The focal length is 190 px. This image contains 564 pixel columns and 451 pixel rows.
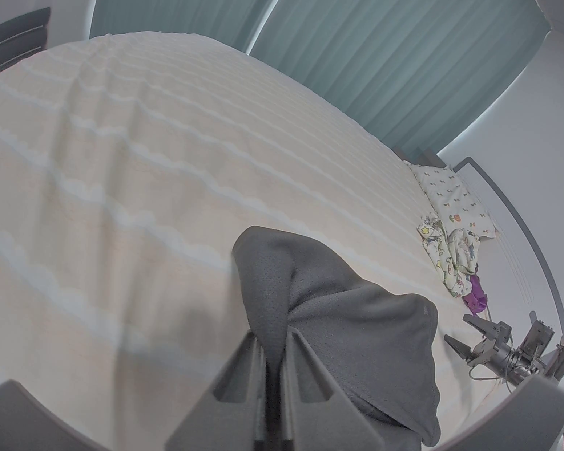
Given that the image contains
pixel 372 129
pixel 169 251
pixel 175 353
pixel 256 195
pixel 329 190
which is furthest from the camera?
pixel 372 129

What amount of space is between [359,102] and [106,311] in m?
1.70

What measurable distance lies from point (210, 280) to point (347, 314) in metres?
0.12

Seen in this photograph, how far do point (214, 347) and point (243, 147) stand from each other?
0.780 feet

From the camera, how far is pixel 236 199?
0.19 metres

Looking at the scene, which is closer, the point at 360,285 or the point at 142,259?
the point at 142,259

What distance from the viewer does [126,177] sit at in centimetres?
13.3

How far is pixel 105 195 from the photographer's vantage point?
4.52 inches

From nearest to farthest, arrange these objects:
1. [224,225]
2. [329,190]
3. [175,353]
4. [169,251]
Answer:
[175,353] → [169,251] → [224,225] → [329,190]

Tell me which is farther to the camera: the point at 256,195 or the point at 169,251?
the point at 256,195

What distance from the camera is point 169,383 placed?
0.257 feet

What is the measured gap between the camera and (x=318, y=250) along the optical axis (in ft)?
0.52

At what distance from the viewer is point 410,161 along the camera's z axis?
147.9 cm

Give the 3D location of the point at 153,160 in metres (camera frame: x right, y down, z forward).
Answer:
(-0.127, -0.066, 0.159)

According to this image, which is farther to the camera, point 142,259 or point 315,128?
point 315,128

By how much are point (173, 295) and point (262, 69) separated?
969 millimetres

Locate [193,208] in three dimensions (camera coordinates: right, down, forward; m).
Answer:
(-0.078, -0.015, 0.156)

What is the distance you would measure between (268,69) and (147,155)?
3.108 ft

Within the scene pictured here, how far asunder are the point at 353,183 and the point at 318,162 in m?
0.10

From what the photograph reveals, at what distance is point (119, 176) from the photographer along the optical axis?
12.9 centimetres

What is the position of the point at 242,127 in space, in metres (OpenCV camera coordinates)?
(-0.063, -0.159, 0.282)

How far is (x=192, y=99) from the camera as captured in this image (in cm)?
25.9

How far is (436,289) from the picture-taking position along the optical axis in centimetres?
36.3
